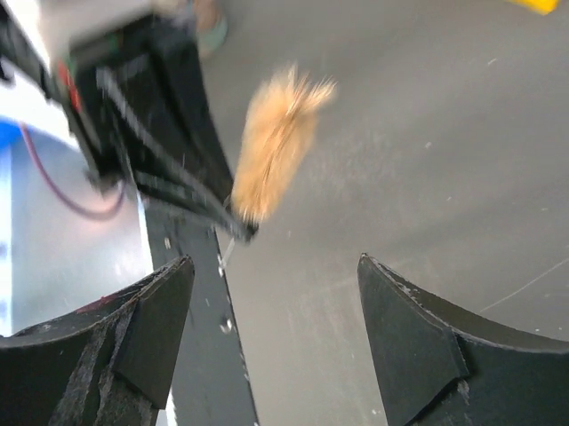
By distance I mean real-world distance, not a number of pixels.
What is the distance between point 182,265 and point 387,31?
41.4 cm

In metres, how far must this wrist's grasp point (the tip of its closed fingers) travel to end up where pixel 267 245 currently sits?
0.287

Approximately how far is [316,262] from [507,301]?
7.45 inches

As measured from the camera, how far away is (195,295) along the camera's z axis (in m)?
0.465

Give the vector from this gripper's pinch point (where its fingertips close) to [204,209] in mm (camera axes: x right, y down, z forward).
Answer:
(-47, -24, 71)

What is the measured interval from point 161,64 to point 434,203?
0.967 feet

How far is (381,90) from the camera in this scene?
40.9cm

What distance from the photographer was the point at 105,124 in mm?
171

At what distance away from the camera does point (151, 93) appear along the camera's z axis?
16.4 centimetres

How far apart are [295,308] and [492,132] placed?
279 mm

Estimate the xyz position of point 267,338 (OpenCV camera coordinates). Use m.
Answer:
(-0.020, 0.145, 0.410)

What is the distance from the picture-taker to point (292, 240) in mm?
421

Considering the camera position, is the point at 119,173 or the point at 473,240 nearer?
the point at 119,173

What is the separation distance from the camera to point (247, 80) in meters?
0.505

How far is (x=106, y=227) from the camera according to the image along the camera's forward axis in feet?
1.869

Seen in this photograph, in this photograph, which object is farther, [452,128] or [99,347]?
[452,128]

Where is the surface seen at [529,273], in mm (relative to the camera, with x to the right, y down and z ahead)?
(221, 52, 311)

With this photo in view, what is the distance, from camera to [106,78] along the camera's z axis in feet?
0.497

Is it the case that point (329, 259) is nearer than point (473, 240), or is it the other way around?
point (473, 240)

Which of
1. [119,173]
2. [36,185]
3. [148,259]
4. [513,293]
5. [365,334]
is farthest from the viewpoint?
[36,185]

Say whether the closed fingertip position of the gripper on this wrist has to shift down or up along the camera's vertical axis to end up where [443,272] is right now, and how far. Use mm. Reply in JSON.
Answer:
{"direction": "down", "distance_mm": 35}

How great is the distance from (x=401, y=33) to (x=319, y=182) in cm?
20.4

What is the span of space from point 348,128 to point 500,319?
10.05 inches

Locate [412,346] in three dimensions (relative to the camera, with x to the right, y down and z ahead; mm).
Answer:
(33, 34, 89)

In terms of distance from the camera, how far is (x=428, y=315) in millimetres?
85

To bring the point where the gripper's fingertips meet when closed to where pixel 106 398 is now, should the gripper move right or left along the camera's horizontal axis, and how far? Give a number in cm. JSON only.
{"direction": "left", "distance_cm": 3.4}

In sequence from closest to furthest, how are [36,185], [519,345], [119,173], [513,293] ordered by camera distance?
[519,345] → [119,173] → [513,293] → [36,185]
